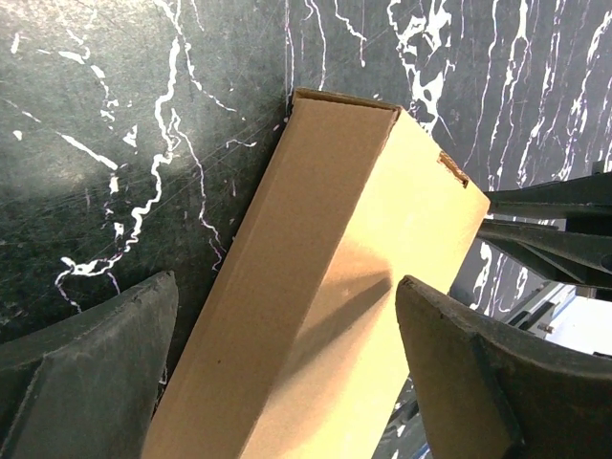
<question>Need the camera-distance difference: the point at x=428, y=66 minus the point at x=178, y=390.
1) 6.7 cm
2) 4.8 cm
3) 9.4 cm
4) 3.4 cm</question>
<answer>1)</answer>
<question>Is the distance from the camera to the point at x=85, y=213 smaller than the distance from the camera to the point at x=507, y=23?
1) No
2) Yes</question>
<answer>2)</answer>
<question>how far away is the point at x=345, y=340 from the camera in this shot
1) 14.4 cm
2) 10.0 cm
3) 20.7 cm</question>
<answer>1)</answer>
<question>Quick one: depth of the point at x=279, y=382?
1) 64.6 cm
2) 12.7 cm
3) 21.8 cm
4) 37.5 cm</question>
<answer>2)</answer>
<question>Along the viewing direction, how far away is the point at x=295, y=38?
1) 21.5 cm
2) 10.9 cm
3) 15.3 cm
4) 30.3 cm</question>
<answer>3)</answer>
